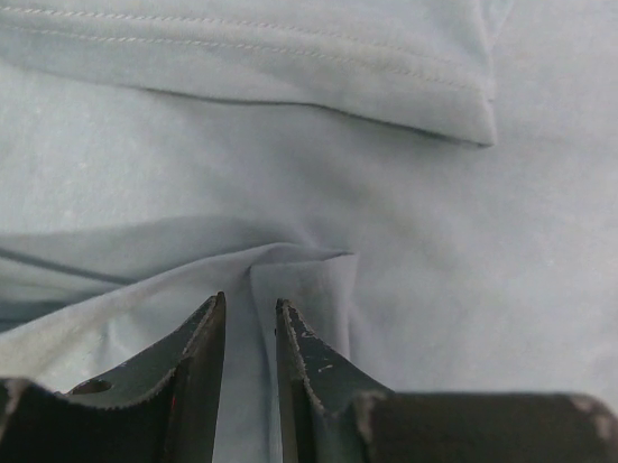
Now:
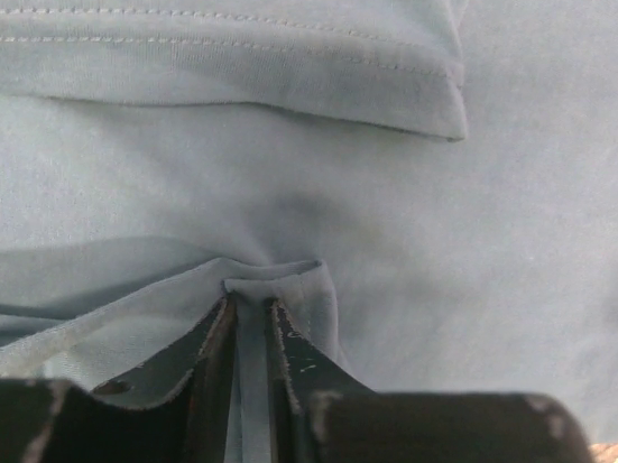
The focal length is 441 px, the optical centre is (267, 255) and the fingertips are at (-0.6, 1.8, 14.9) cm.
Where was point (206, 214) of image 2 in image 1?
[264, 200]
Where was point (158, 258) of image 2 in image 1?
[218, 237]
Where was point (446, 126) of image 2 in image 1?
[478, 132]
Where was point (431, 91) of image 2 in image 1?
[465, 101]
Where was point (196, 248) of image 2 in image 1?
[252, 230]
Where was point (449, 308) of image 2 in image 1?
[472, 303]
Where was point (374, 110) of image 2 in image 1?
[416, 116]
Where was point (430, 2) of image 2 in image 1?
[467, 28]
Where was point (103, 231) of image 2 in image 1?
[174, 209]
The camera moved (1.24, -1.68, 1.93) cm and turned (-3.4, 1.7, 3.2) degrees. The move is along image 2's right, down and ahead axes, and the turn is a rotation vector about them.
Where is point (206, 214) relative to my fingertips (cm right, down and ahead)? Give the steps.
Same point in image 1: (264, 200)
Lens distortion: small
Without the rotation = (264, 200) rotated by (3.4, -1.7, -3.2) degrees = (247, 174)
Disparity in x = 247 - 206 = 41 px
Pixels from centre = 247 - 267 = -20 px
Depth = (focal length · move right - pixels from centre · move ahead) / disparity = (441 · 1.24 - (-20) · 1.93) / 41 = (546.84 - (-38.6)) / 41 = 585.44 / 41 = 14.3 cm
Right of the camera = (x - centre x) · depth / focal length = (206 - 267) · 14.3 / 441 = -2.0 cm
Down from the camera = (y - centre y) · depth / focal length = (214 - 255) · 14.3 / 441 = -1.3 cm
From the fingertips = (right, down, depth) - fingertips = (-2.0, -1.3, 14.3) - (-0.6, 1.8, 14.9) = (-1.4, -3.1, -0.6) cm
Would the fingertips close on that exact spot? no
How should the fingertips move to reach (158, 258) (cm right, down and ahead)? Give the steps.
Same point in image 1: (218, 237)
Lens distortion: small
Without the rotation = (218, 237) rotated by (3.4, -1.7, -3.2) degrees = (203, 214)
Disparity in x = 203 - 158 = 45 px
Pixels from centre = 203 - 267 = -64 px
Depth = (focal length · move right - pixels from centre · move ahead) / disparity = (441 · 1.24 - (-64) · 1.93) / 45 = (546.84 - (-123.52)) / 45 = 670.36 / 45 = 14.9 cm
Right of the camera = (x - centre x) · depth / focal length = (158 - 267) · 14.9 / 441 = -3.7 cm
Down from the camera = (y - centre y) · depth / focal length = (258 - 255) · 14.9 / 441 = 0.1 cm
From the fingertips = (right, down, depth) - fingertips = (-3.7, 0.1, 14.9) - (-0.6, 1.8, 14.9) = (-3.1, -1.7, 0.0) cm
Would the fingertips close on that exact spot? maybe
